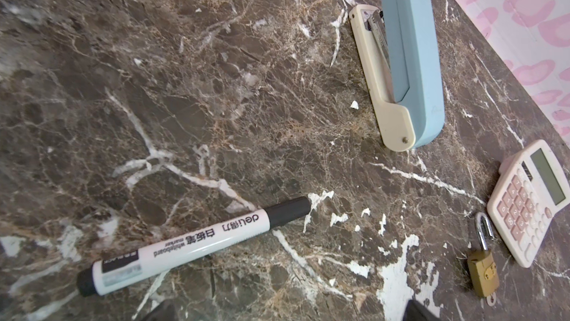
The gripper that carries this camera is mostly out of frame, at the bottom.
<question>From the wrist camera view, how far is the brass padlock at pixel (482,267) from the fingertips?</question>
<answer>30.0cm</answer>
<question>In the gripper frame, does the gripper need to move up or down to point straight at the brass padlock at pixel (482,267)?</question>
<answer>down</answer>
